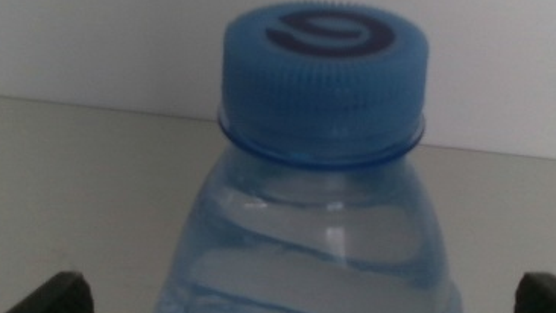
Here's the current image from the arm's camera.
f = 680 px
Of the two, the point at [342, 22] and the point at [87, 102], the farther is the point at [87, 102].
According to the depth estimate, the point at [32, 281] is 0.292 meters from the camera.
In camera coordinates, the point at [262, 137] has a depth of 0.394 meters.
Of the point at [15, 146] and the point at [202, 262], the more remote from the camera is the point at [15, 146].
